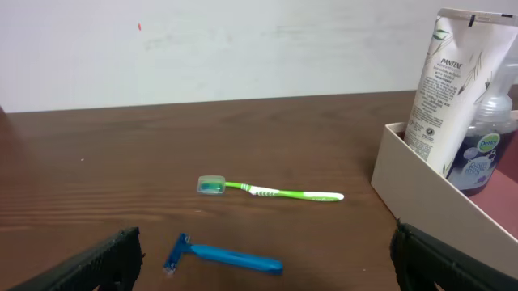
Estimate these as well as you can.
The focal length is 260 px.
left or right: which way must the tube seen at 473,35 be moved to line up with the gripper? Left
Does sliding the tube seen at 473,35 across to the toothbrush seen at 213,184 bring it closer to the camera or take it farther from the camera? Farther
In the photo, is the toothbrush seen at 213,184 right or left of the tube seen at 473,35? Left
Using the bottle seen at 491,129 as the anchor, which vertical direction in the image is the tube seen at 473,35? Answer up or down. Up
